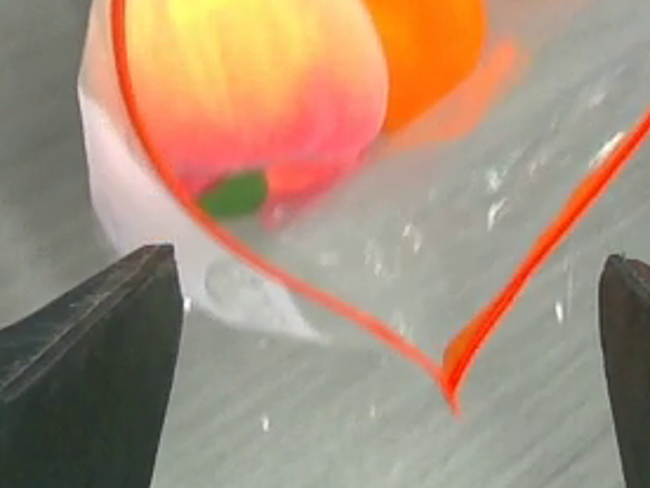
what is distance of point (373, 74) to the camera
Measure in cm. 23.2 centimeters
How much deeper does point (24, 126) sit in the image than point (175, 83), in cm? 17.0 centimeters
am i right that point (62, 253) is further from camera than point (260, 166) yes
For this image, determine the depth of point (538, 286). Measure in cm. 46.0 centimeters
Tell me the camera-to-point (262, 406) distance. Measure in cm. 40.5 centimeters
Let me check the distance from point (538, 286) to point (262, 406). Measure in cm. 15.1 centimeters
